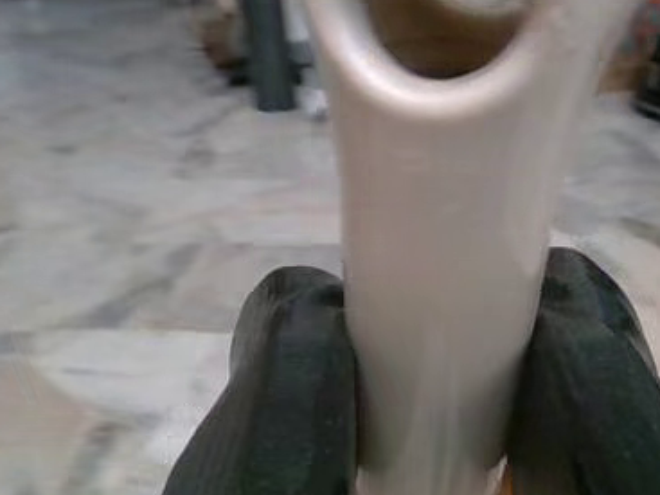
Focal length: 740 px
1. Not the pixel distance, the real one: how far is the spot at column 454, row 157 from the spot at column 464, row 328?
The spot at column 464, row 328 lies at a distance from the spot at column 454, row 157 of about 1.9cm.
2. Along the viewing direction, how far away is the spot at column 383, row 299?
The depth at the spot at column 383, row 299 is 7.2cm.
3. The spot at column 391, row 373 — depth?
Seen from the camera, the spot at column 391, row 373 lies at a depth of 7.7cm.
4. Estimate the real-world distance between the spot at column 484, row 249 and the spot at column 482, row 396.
The spot at column 484, row 249 and the spot at column 482, row 396 are 2.1cm apart.
